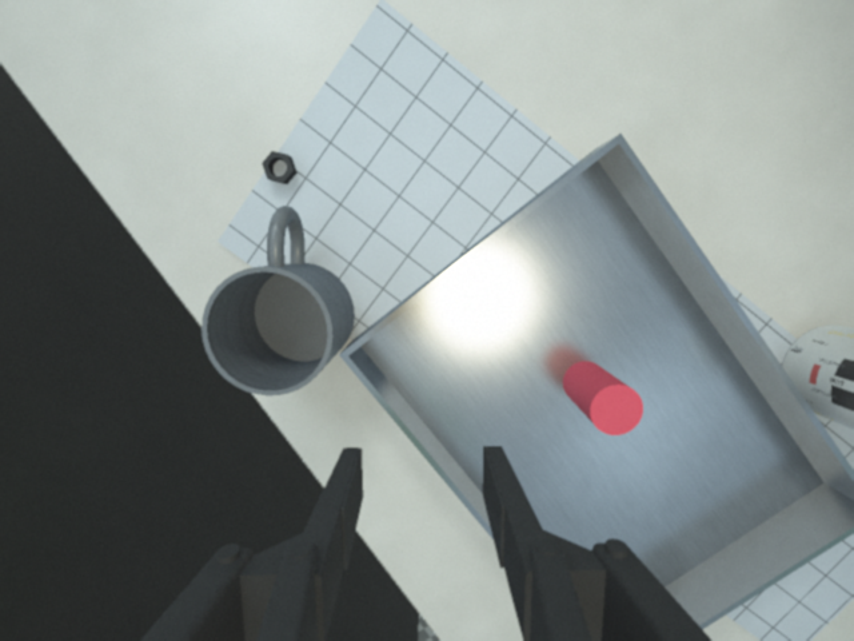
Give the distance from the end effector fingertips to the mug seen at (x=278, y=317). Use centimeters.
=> 21.8 centimeters
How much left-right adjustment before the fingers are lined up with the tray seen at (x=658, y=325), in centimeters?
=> Right: 17.4 centimeters
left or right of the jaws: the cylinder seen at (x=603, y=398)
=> Right
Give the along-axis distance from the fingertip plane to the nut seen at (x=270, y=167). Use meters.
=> 0.188 meters
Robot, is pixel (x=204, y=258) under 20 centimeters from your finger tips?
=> No
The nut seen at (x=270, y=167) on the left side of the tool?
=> Yes
